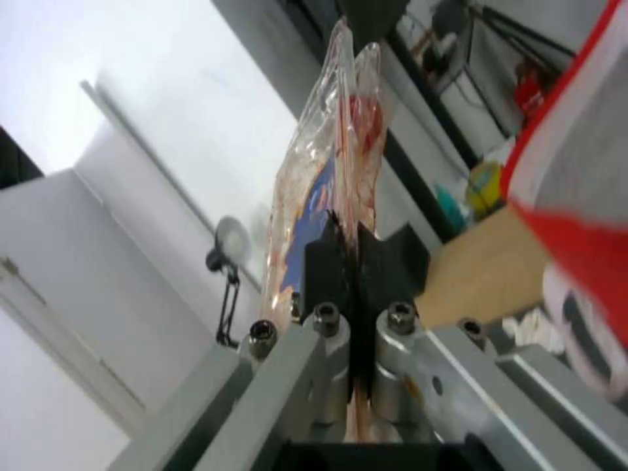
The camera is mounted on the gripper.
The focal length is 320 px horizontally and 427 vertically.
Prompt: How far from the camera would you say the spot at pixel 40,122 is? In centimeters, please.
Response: I'd estimate 131.8 cm.

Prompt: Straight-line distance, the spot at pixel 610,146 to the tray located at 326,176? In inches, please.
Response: It comes to 9.1 in.

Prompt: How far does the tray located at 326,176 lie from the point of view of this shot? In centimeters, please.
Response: Somewhere near 16.2 cm.

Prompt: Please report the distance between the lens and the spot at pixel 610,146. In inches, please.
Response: 9.3 in.

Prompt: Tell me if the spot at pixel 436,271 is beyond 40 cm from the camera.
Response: yes

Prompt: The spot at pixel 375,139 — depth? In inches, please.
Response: Looks like 6.5 in.

